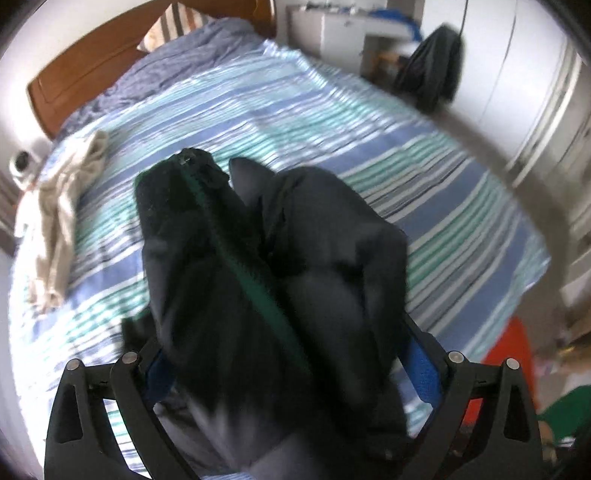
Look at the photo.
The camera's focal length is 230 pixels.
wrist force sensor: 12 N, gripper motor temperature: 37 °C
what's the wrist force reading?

it's 12 N

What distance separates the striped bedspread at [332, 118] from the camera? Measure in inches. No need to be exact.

~23 inches

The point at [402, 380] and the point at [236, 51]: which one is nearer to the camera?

the point at [402, 380]

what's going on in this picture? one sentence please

a black two-sided gripper is at a bundle of dark fabric over a bed with a striped cover, in a bedroom with a desk and white cupboards in the background.

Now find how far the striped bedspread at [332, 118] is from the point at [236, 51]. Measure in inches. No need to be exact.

~35 inches

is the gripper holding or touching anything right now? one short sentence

it seems to be holding a bundle of dark fabric, probably a garment, between its jaws.

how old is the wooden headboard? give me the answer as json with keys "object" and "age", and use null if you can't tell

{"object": "wooden headboard", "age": null}

